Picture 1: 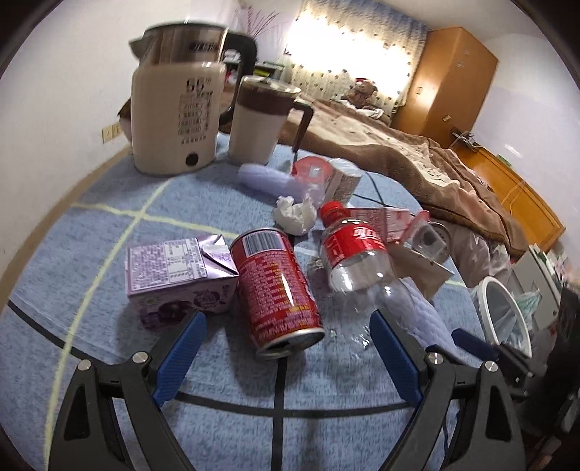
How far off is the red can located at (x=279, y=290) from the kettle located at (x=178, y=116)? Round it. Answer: 25 centimeters
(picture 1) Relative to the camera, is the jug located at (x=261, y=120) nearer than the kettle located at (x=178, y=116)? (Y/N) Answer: N
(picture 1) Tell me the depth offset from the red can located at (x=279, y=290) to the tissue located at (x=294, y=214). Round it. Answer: 9 centimeters
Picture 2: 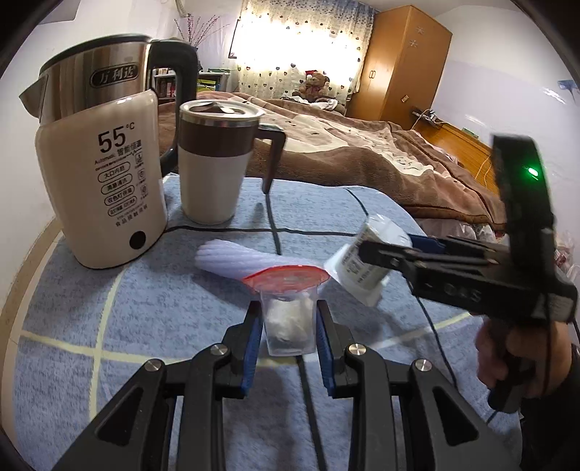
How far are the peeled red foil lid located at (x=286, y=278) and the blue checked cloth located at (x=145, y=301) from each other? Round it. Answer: 14 centimeters
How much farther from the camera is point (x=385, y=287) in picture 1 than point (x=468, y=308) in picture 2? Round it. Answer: 7 centimeters
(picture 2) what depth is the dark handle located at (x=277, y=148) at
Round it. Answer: 24 centimeters
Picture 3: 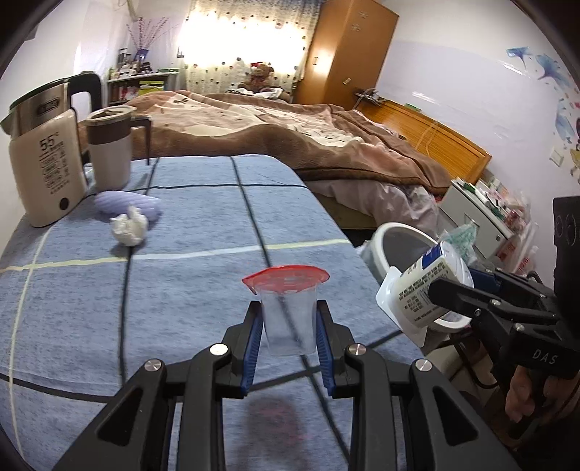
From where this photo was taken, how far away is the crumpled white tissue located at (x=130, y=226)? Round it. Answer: 21 centimeters
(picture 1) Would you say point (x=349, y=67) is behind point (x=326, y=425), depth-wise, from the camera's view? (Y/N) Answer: Y
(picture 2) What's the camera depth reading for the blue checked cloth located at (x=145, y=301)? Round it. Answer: 16 centimeters
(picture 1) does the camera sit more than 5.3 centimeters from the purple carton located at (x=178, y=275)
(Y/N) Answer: Y
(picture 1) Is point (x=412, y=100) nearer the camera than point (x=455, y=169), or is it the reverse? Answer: point (x=455, y=169)
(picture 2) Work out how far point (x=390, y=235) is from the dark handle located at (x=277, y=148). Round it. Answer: 16 centimeters
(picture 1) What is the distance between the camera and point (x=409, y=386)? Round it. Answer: 6 centimeters
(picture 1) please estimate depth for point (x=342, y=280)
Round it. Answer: 17 centimeters
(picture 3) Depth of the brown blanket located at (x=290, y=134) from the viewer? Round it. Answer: 65 centimeters
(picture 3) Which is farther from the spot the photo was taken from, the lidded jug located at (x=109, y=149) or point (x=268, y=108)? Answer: point (x=268, y=108)
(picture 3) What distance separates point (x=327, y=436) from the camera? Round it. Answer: 13 centimeters
